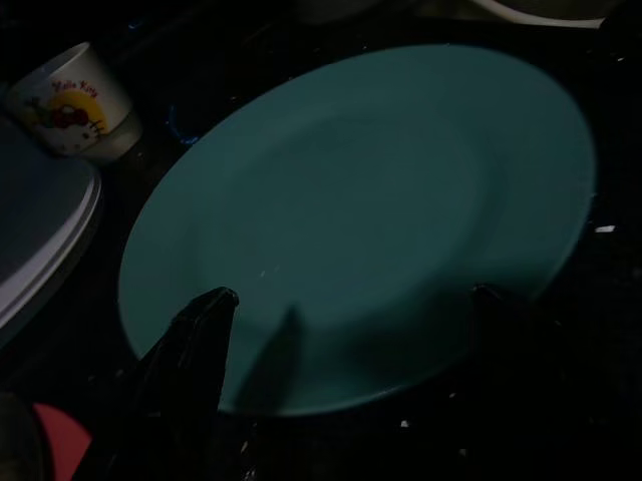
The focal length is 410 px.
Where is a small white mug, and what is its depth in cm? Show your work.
Location: (68, 103)
Edges: (40, 140), (116, 83)
Apparent span = sqrt((116 - 40)^2 + (140 - 83)^2) = 95 px
True span ≈ 8.1 cm
Depth = focal length * true span / apparent span = 410 * 8.1 / 95 = 35.0 cm
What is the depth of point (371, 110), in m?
0.226
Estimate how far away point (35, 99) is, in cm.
31.7
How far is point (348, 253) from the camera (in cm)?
17.0
